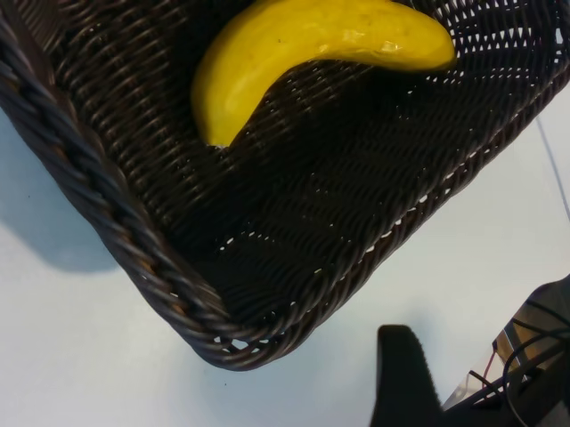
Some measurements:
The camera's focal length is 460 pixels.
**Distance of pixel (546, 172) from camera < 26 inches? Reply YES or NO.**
YES

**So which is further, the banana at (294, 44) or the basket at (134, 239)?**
Between the banana at (294, 44) and the basket at (134, 239), the more distant from the lens is the banana.

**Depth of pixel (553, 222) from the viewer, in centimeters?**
The depth of pixel (553, 222) is 35.2 centimeters.

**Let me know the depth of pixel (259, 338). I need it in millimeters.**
Pixel (259, 338) lies at roughly 124 millimeters from the camera.

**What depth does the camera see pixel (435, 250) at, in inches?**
From the viewpoint of this photo, pixel (435, 250) is 11.0 inches away.

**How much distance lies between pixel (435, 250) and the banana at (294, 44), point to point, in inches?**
From pixel (435, 250) to the banana at (294, 44) it is 6.8 inches.

